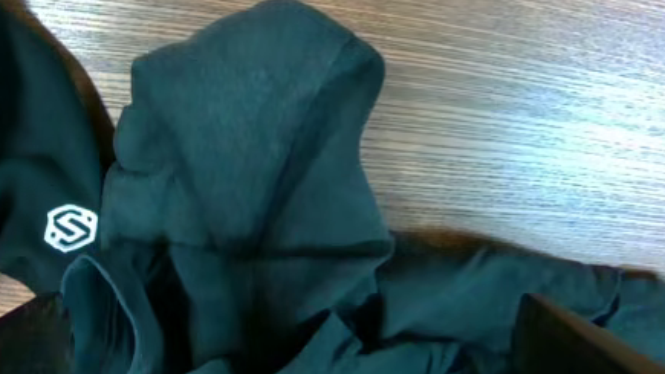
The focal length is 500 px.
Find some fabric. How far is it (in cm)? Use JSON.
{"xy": [253, 299], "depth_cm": 19.2}
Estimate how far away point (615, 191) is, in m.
0.237
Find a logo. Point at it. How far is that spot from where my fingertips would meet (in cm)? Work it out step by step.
Where the fingertips would meet: at (290, 317), depth ≈ 9.5 cm
Logo: at (72, 222), depth ≈ 17.2 cm
Ahead = object depth - fingertip depth = 17.2 - 9.5 = 7.7 cm
Right of the fingertips ≈ -7.6 cm
Down from the fingertips ≈ -0.6 cm
Distance = √(ahead² + right² + down²) = √(7.7² + (-7.6)² + (-0.6)²) = 10.8 cm
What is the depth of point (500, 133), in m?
0.219
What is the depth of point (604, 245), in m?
0.244
